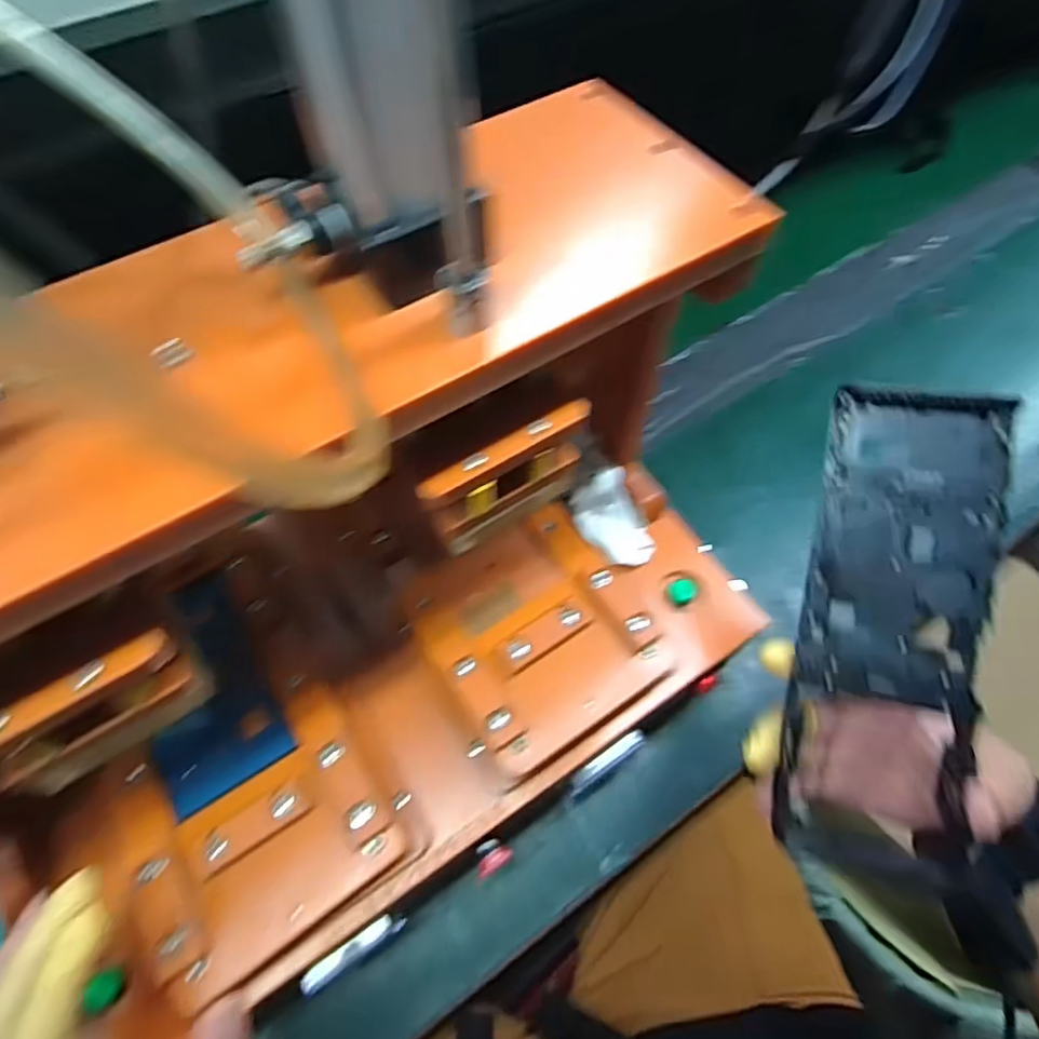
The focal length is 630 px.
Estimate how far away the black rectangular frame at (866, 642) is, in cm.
30.1
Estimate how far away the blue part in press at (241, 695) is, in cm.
36.1
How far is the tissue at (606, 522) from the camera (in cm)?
42.1
